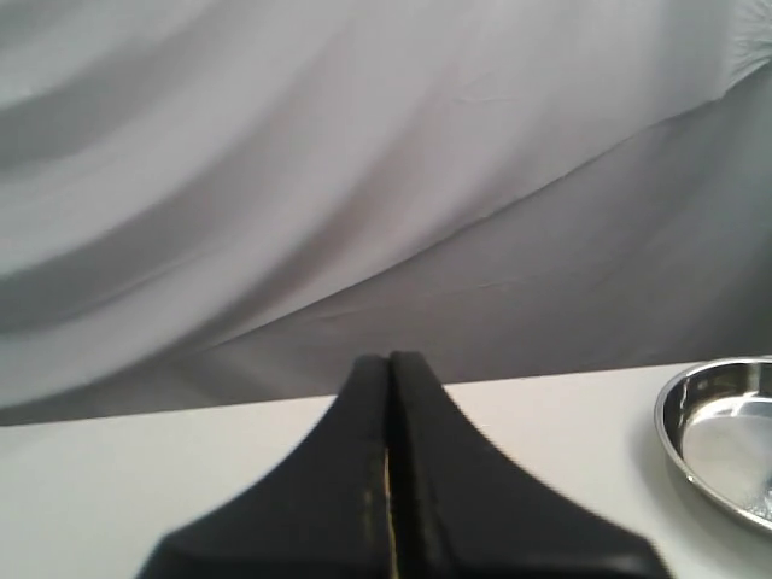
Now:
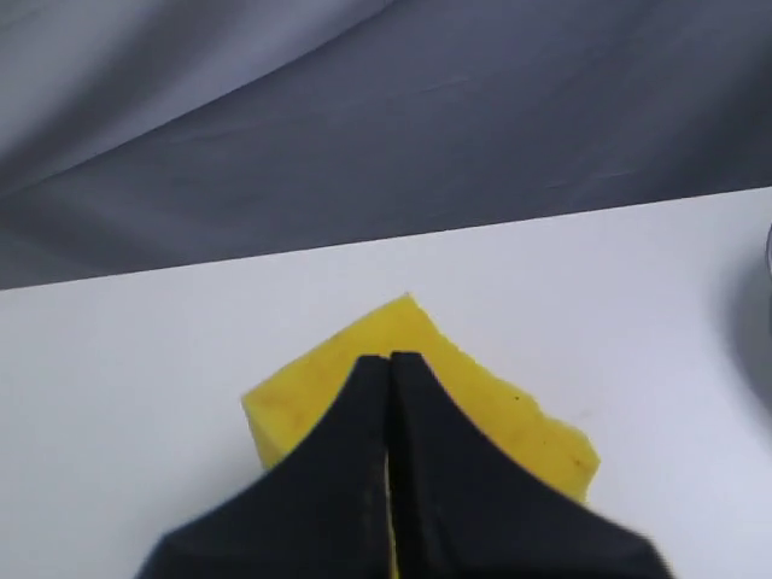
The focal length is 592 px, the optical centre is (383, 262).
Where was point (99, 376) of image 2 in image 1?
[269, 460]
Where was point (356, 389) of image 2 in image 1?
on the gripper
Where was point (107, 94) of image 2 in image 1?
[266, 291]
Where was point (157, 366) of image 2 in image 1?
hidden
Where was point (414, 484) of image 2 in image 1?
on the gripper
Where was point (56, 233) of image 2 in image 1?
[217, 388]
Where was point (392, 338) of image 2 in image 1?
hidden
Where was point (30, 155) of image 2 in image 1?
[211, 332]
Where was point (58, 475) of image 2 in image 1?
hidden
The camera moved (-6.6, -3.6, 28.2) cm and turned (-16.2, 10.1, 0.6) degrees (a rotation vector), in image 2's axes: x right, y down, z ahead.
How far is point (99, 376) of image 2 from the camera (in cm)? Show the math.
In image 1: (269, 460)
Lens distortion: small
Corrected for the turn = (269, 460) rotated by (16.2, -10.1, -0.6) degrees = (166, 292)
Parallax in y = 292 − 376 = -84 px
Pixels from centre = 292 − 262 = 30 px
Depth = (focal length × move down − pixels from centre × move ahead) ÷ parallax = (592 × (-3.6) − 30 × 28.2) ÷ (-84) = (-2131.2 − 846) ÷ (-84) = -2977.2 ÷ (-84) = 35.4 cm
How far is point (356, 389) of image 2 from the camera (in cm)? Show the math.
In image 1: it moves with the camera, so can't triangulate
Depth by eye ≈ 9.8 cm
